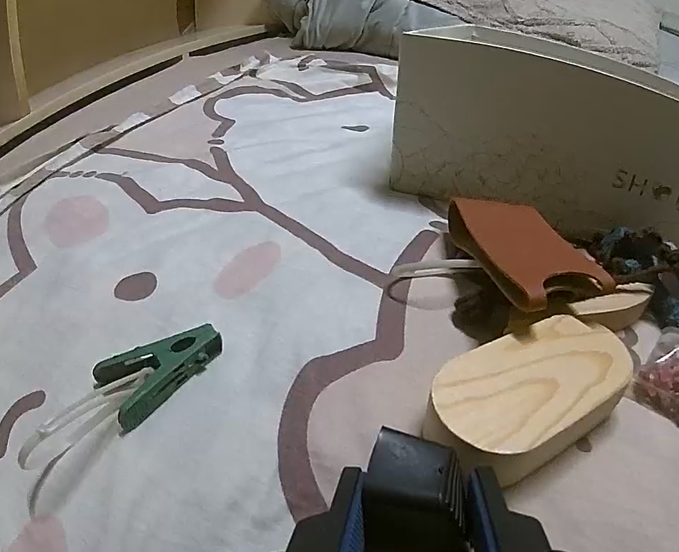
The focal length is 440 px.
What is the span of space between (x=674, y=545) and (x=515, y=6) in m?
0.906

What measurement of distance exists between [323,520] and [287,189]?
22.9 centimetres

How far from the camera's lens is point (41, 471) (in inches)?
4.58

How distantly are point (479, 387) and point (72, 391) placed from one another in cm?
15.0

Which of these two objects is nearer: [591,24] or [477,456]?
[477,456]

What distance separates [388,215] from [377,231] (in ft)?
0.072

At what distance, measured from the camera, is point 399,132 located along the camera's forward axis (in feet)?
0.930

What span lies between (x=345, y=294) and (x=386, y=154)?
19.0cm

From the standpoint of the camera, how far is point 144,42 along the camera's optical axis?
0.875m

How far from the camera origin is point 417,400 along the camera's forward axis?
0.149 m

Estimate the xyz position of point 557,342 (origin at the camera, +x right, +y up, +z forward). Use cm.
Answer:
(8.0, -2.2, 14.8)

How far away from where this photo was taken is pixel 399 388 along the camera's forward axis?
15.3 cm

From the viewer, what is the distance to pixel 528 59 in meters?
0.219

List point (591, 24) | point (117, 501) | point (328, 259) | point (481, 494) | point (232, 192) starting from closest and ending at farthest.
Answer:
1. point (481, 494)
2. point (117, 501)
3. point (328, 259)
4. point (232, 192)
5. point (591, 24)

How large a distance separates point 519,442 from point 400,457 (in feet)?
0.125

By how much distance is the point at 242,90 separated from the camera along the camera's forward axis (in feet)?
1.490

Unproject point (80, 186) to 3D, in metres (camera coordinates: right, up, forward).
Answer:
(-0.186, 0.073, 0.274)

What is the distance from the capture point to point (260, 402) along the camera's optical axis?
147 millimetres

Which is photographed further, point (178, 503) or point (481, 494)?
point (178, 503)

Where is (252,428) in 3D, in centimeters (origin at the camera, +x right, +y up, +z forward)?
(-3.0, -4.9, 13.9)

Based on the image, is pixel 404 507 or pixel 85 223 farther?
pixel 85 223

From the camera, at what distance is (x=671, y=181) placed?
214 mm

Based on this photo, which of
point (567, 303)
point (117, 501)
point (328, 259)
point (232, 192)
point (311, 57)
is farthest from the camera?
point (311, 57)
